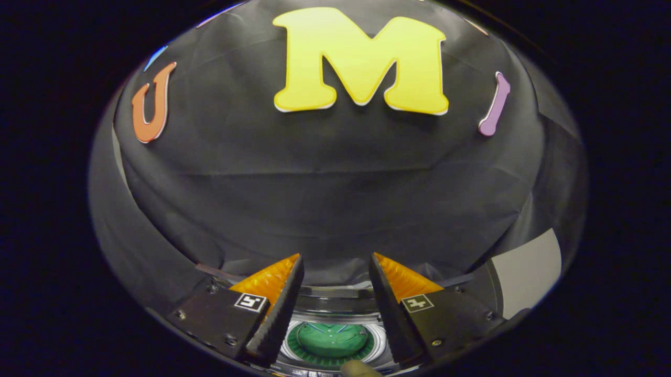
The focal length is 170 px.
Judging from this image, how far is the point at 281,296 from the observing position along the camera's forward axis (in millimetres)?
78

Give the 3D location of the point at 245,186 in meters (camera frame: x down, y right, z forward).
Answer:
(-0.011, -0.251, 0.396)

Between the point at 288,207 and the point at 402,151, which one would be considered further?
the point at 288,207

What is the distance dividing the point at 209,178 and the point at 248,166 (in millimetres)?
150

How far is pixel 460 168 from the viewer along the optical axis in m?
0.403

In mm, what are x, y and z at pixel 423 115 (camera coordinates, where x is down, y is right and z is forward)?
(-183, 180, 297)

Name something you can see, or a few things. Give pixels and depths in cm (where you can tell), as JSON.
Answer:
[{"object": "green garment", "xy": [331, 337]}, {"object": "pale grey panel", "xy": [527, 272]}, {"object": "black booth wall", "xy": [335, 209], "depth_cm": 47.3}, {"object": "washing machine", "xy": [335, 306]}]

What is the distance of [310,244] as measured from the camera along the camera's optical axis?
59.1 centimetres

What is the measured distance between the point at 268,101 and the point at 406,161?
33.9cm

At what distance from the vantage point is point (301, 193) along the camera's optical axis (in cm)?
42.6

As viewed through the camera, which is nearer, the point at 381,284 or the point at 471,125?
the point at 381,284

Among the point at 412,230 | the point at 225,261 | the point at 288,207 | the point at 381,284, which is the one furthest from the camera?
the point at 225,261

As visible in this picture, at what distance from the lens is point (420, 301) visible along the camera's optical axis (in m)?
0.062

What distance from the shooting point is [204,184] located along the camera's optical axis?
37.9 cm

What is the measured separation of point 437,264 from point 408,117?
840 millimetres

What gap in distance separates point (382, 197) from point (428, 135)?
8.87 inches

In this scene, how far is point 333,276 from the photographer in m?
0.682

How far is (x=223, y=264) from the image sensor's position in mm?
719
